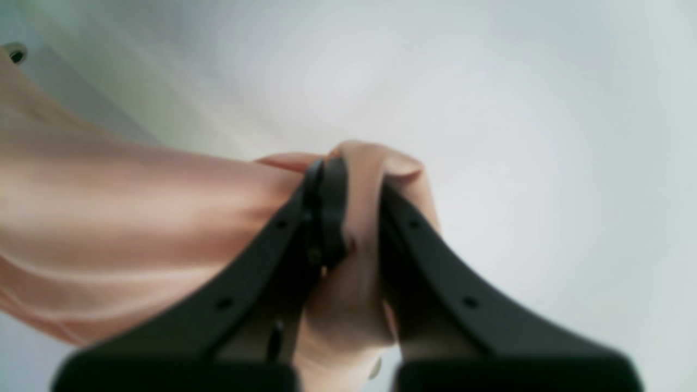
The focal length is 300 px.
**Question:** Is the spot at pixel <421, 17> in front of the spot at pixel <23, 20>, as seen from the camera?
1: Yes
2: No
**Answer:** 1: Yes

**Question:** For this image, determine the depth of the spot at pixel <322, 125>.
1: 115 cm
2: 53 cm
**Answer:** 2: 53 cm

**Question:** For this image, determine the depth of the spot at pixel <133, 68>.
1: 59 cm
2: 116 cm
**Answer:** 1: 59 cm

